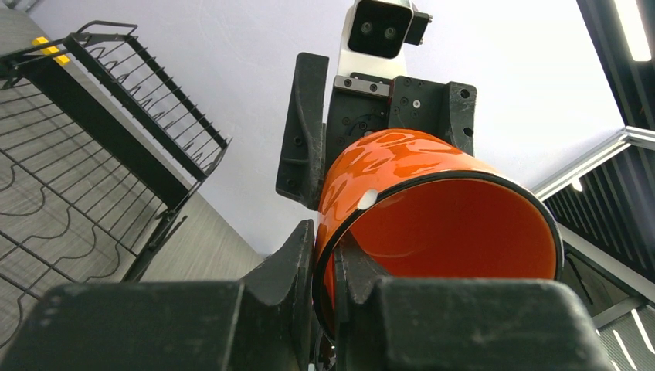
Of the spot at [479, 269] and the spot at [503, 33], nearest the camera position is the spot at [479, 269].
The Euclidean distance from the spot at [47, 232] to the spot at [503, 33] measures 868 mm.
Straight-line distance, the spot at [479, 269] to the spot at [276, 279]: 110 mm.
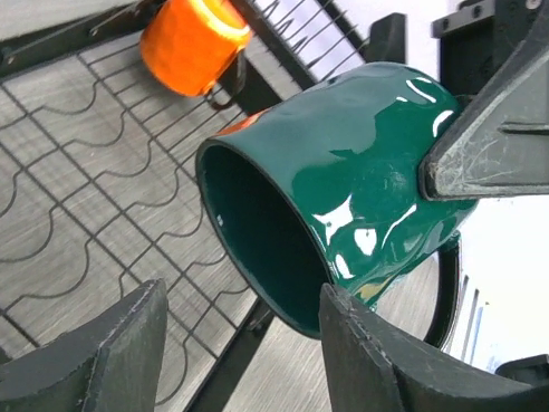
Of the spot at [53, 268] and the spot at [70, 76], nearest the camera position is the spot at [53, 268].
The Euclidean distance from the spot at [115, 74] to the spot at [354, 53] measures 392 mm.
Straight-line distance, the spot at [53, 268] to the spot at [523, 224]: 695 mm.
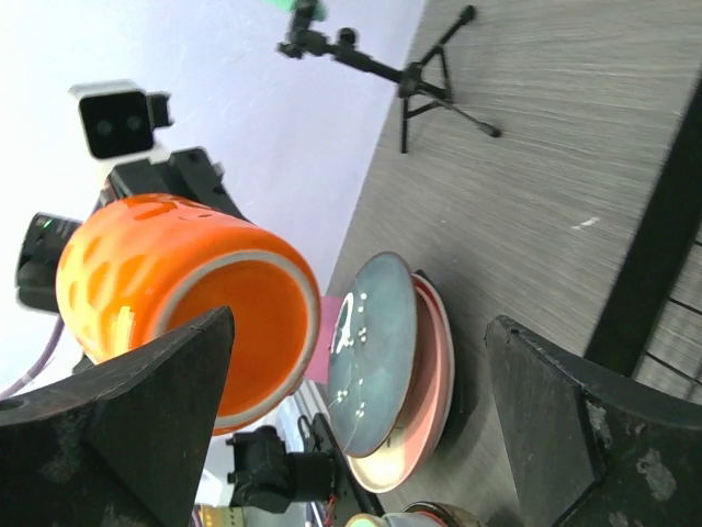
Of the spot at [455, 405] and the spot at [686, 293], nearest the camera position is the spot at [686, 293].
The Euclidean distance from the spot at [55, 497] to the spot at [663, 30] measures 428 mm.
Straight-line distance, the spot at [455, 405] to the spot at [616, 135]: 270 mm.
